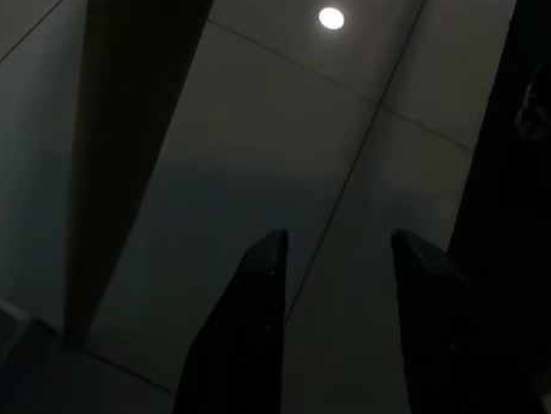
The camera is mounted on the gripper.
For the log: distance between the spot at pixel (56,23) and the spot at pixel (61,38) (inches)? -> Roughly 1.3 in.
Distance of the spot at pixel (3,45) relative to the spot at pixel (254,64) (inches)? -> Roughly 16.4 in.
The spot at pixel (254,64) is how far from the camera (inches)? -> Roughly 34.1 in.
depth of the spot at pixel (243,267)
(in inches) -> Roughly 3.6 in.
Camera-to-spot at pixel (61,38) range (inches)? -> Roughly 32.5 in.
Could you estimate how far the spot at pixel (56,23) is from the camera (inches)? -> Roughly 32.8 in.
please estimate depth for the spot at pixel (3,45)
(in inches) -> Roughly 31.7 in.
